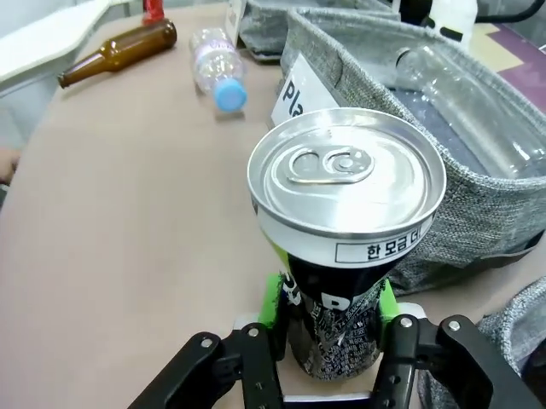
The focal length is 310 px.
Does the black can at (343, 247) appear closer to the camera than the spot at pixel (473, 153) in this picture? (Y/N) Y
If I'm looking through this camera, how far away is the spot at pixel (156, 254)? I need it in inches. approximately 8.2 inches
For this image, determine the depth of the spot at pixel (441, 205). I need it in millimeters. approximately 137 millimeters
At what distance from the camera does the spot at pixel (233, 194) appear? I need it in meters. approximately 0.245 meters
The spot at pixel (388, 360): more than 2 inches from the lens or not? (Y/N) Y
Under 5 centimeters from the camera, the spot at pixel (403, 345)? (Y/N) N
